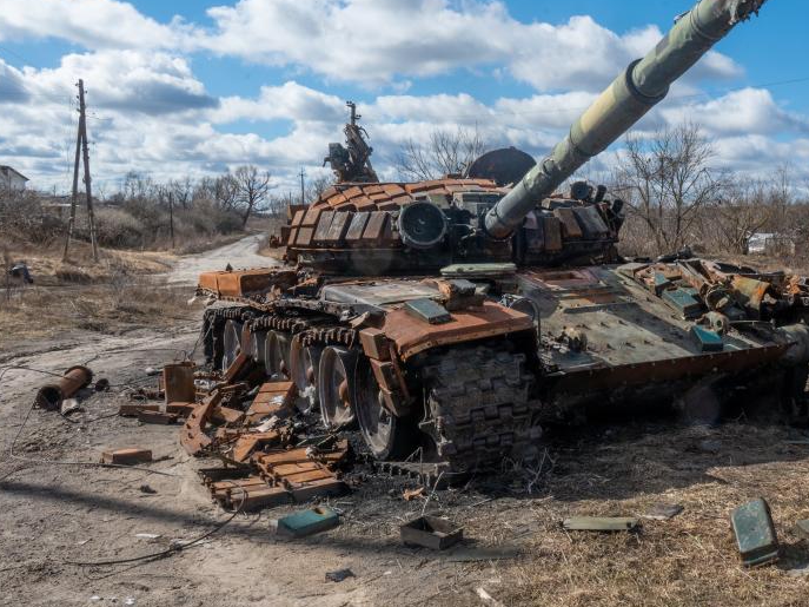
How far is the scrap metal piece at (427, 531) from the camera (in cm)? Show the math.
Opposite edges: (399, 528), (463, 538)
Real size ≈ 38.8 cm
Size in the image = sqrt((463 - 399)^2 + (538 - 528)^2) = 65 px
Focal length ≈ 940 px
Depth = focal length * real size / size in the image = 940 * 38.8 / 65 = 561.1 cm
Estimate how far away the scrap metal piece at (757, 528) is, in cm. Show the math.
Opposite edges: (746, 501), (762, 564)
Real size ≈ 35.6 cm
Size in the image = sqrt((762 - 746)^2 + (564 - 501)^2) = 65 px
Depth = focal length * real size / size in the image = 940 * 35.6 / 65 = 514.8 cm
